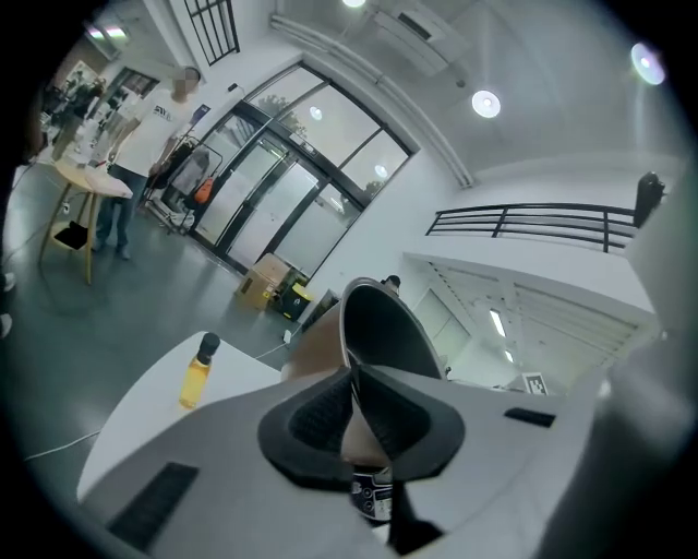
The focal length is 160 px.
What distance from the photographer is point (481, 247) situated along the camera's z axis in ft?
6.32

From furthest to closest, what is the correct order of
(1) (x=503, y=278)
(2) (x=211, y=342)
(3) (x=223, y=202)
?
(3) (x=223, y=202)
(1) (x=503, y=278)
(2) (x=211, y=342)

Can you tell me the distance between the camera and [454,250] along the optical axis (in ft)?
7.58

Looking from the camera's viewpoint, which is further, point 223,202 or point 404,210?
point 404,210

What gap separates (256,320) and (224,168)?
286.9cm

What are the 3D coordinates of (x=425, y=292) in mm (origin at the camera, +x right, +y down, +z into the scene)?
(1822, 246, 3895)

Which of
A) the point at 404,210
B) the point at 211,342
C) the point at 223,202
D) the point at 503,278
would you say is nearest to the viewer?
the point at 211,342

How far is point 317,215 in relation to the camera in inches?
119.85

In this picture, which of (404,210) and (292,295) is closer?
(292,295)

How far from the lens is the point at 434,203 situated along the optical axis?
3381 mm

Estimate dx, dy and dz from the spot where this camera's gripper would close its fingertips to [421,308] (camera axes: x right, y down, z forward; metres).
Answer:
(1.765, 0.624, 3.924)

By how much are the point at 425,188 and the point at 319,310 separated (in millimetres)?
3460

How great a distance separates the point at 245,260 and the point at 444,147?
15.887ft

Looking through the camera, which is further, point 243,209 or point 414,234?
point 414,234

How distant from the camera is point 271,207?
8.992 feet

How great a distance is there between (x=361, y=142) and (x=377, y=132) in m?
0.52

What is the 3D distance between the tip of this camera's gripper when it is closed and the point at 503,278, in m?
2.47

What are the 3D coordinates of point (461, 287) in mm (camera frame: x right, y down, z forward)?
(2497, 125, 3366)

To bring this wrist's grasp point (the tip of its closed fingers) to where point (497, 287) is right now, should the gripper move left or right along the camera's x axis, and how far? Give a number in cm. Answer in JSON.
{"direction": "right", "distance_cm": 241.3}

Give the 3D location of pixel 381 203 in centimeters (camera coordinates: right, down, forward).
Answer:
(57.2, -158.5, 310.0)

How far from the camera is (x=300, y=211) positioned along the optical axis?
114.96 inches

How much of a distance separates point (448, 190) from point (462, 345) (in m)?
5.00

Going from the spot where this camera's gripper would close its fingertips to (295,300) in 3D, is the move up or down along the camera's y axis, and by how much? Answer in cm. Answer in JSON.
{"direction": "down", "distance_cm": 26.0}

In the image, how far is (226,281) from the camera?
2259mm

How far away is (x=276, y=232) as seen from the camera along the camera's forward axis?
2880 millimetres

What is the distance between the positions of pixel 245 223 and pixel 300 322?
2128 mm

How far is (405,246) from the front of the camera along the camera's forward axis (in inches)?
135.38
